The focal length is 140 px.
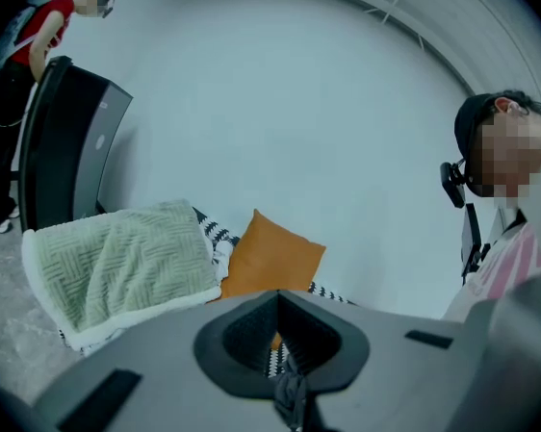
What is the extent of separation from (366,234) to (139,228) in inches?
35.82

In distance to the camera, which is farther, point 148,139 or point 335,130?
point 148,139

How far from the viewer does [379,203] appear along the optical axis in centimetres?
59.0

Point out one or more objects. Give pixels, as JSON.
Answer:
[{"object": "black stand", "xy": [64, 139]}, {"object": "green blanket", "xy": [121, 259]}]

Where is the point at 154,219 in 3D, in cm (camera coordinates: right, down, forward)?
(-38.2, 1.0, 40.9)

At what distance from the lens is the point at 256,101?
0.591 m

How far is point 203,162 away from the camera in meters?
0.670

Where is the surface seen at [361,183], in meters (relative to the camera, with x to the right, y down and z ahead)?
(0.411, -0.151, 0.590)

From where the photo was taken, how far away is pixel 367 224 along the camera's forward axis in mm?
613

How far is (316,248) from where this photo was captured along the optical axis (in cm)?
62.2

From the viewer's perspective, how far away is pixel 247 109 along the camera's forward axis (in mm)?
602

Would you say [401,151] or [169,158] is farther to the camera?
[169,158]

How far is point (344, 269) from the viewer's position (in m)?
0.658

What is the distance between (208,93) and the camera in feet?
1.984

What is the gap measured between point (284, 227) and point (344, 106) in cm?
64.4

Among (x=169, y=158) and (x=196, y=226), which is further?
(x=169, y=158)

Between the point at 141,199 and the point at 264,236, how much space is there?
2.752ft

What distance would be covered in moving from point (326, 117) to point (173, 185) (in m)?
0.842
